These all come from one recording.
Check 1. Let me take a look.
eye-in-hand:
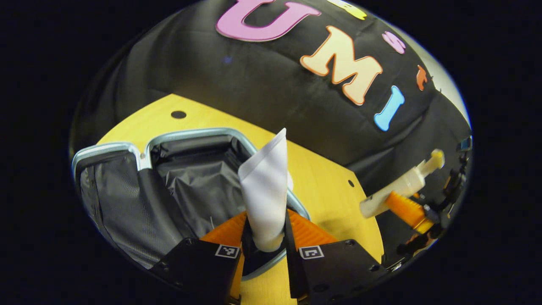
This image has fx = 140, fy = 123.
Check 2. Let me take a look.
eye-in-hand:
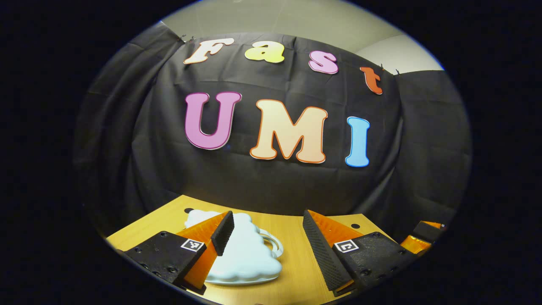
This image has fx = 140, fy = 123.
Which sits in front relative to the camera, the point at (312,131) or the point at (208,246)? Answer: The nearer to the camera, of the point at (312,131) and the point at (208,246), is the point at (208,246).
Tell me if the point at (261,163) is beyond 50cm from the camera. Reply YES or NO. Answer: YES
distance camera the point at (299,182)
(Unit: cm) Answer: The z-distance from the camera to the point at (299,182) is 61.3cm.
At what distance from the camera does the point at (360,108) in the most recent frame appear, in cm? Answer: Along the camera's viewing axis, the point at (360,108) in the most recent frame is 57.9cm out.
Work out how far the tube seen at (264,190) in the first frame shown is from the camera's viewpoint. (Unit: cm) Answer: In camera coordinates, the tube seen at (264,190) in the first frame shown has a depth of 7.9cm.
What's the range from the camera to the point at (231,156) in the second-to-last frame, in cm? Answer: The camera's distance to the point at (231,156) in the second-to-last frame comes out to 32.6cm.
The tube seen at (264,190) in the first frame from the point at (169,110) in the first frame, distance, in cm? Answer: The distance separating the tube seen at (264,190) in the first frame and the point at (169,110) in the first frame is roughly 48.2cm.
